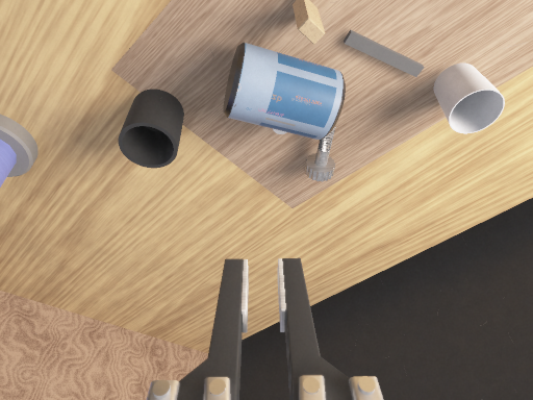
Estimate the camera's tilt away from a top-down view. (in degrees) 47
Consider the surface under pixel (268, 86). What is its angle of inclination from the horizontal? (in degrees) 33
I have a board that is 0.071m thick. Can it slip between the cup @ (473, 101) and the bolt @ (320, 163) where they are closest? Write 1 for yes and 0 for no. 1
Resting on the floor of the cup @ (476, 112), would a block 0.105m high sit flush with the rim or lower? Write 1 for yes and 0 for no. 0
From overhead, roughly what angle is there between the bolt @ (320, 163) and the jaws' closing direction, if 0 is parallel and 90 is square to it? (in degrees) 86
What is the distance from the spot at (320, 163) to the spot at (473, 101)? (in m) 0.185
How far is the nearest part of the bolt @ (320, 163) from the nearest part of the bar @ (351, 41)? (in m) 0.084
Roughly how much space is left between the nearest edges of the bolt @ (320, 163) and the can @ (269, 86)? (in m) 0.011
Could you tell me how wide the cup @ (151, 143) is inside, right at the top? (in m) 0.053
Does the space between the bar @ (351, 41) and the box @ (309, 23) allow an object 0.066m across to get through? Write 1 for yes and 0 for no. 0
